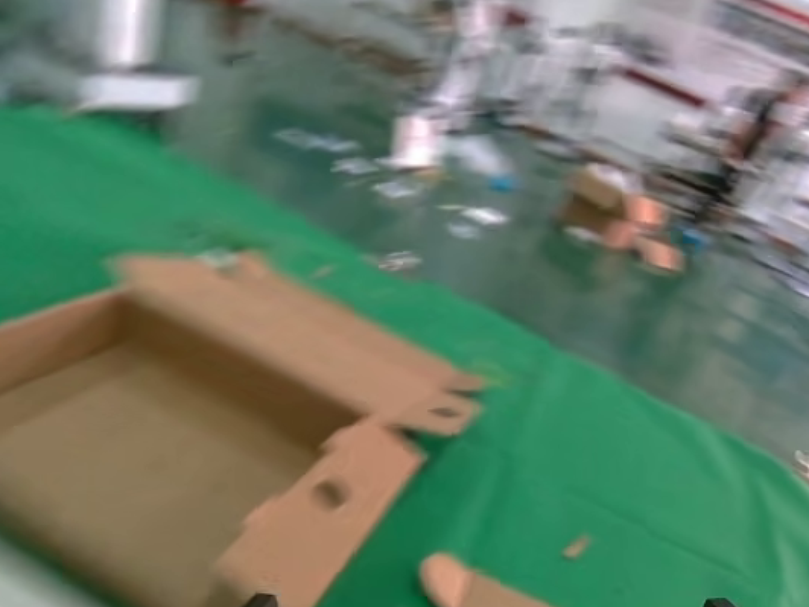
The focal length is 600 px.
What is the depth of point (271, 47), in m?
5.389
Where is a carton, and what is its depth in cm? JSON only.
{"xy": [186, 429], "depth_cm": 42.7}
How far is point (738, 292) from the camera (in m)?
4.648
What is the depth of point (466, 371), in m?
0.648
